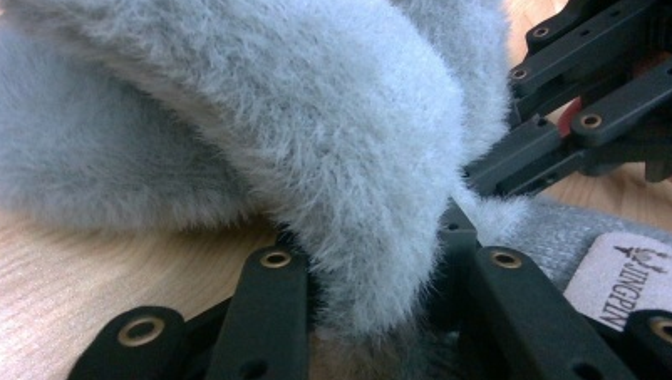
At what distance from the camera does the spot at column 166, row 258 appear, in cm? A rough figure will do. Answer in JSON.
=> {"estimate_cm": 11}
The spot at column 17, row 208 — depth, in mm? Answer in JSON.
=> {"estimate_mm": 85}
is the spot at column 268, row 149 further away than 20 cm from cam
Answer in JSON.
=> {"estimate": false}
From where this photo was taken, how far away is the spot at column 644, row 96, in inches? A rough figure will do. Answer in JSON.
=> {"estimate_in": 4}
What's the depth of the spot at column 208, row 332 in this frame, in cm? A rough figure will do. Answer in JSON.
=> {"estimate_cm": 7}
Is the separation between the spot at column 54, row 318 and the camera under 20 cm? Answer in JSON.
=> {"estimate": true}
